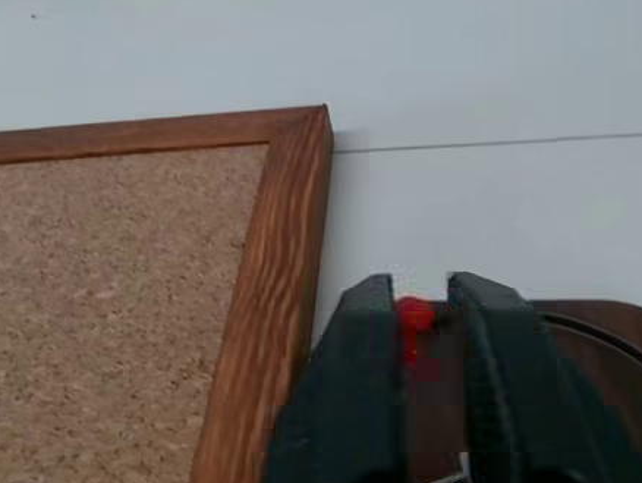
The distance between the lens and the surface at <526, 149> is 19.4 centimetres.
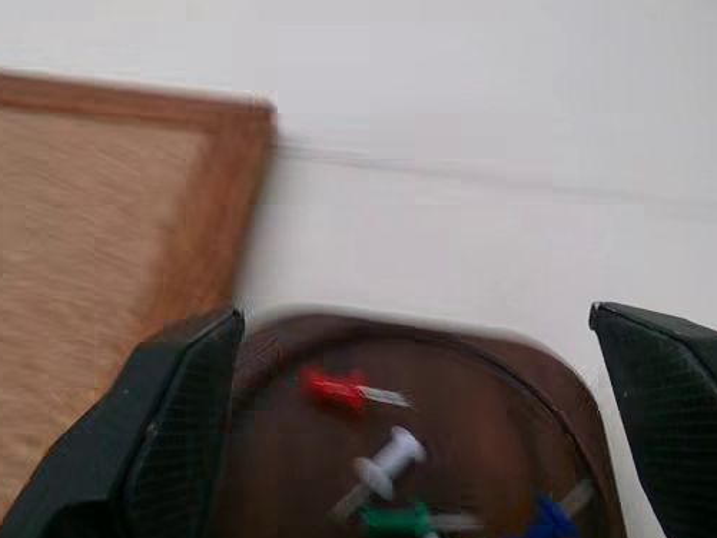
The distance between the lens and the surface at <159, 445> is 6.3 centimetres.
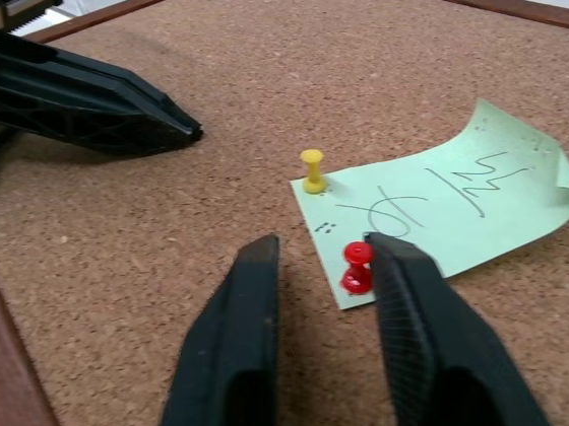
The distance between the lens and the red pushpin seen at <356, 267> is 9.8 centimetres.
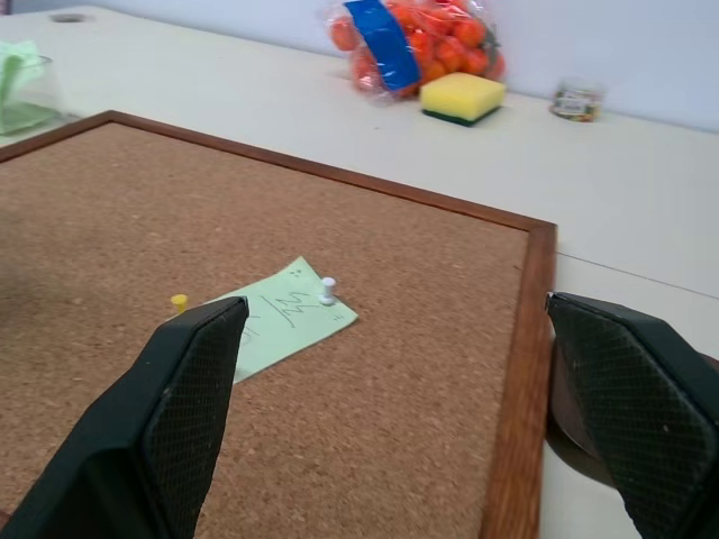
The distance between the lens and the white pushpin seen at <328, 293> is 22.0 centimetres.
